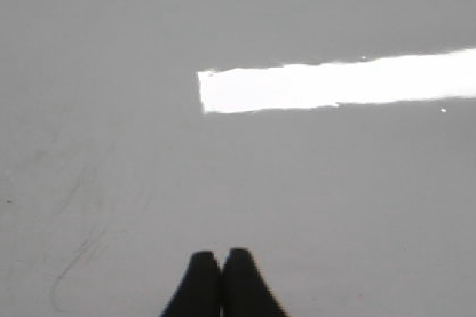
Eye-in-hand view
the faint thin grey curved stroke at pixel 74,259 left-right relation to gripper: left
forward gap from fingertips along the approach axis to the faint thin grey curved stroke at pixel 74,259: 16.0cm
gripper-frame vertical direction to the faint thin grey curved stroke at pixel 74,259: down
